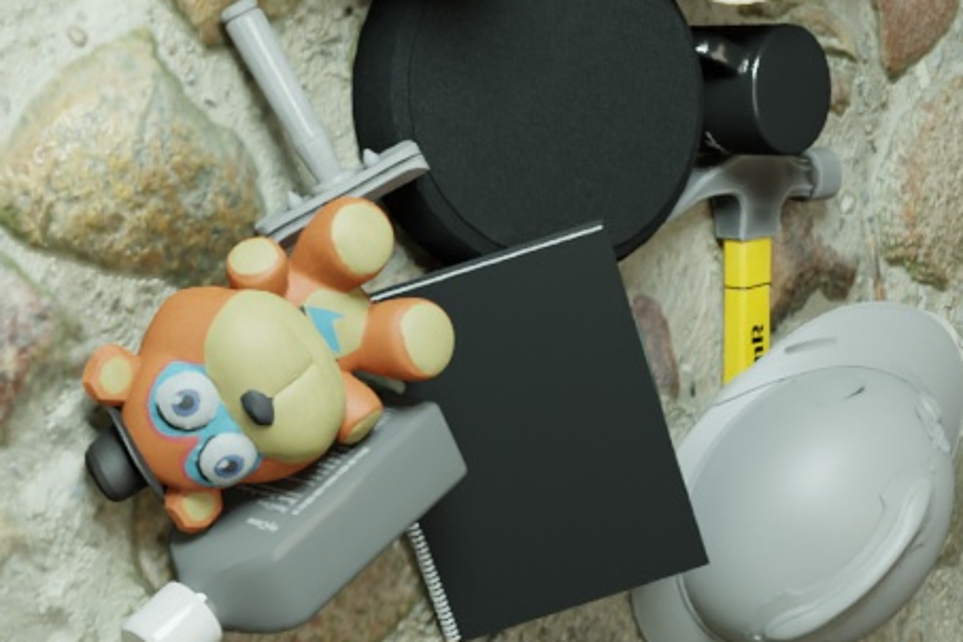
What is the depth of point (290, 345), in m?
0.861
